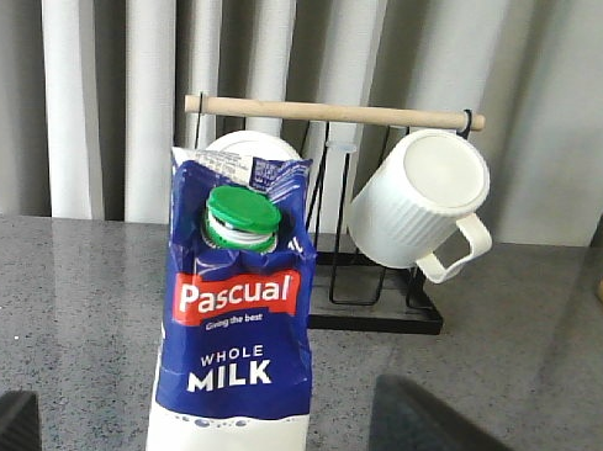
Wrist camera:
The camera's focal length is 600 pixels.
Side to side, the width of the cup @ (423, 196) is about 9.8 cm.
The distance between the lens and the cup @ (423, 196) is 43.8 cm.
